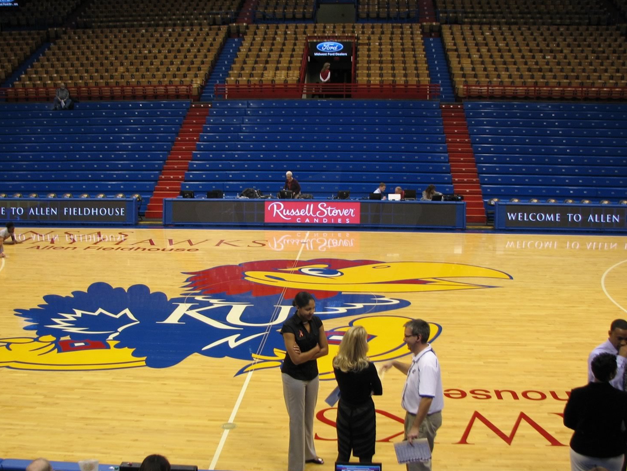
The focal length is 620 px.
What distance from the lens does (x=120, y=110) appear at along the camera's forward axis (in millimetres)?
26665

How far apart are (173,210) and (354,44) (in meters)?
14.1

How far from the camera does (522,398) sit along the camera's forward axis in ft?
22.8

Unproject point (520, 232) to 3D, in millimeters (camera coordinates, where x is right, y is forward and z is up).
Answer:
(6590, 19926, 88)

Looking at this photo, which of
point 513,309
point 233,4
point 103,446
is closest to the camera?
point 103,446

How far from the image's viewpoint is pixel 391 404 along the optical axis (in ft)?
22.4

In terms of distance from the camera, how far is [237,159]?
23.9m

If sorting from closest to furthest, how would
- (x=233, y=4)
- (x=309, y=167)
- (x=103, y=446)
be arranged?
(x=103, y=446) < (x=309, y=167) < (x=233, y=4)

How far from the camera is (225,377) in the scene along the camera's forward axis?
24.9ft

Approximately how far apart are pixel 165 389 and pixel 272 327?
2570 mm

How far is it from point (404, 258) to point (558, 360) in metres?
6.78

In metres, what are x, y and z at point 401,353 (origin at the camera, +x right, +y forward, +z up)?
(1.19, 8.40, -1.59)

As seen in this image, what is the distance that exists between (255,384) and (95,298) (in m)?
4.98

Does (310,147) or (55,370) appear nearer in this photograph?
(55,370)

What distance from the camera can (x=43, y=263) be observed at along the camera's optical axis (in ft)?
46.7

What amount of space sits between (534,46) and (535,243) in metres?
14.5

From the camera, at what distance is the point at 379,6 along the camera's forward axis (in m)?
33.2

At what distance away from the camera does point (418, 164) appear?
2338cm

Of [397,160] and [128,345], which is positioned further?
[397,160]

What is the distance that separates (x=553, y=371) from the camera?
7787 millimetres

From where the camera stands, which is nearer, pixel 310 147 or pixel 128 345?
pixel 128 345

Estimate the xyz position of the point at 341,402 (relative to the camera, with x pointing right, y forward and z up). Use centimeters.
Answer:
(22, 494, -133)

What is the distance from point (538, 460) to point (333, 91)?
75.5 ft
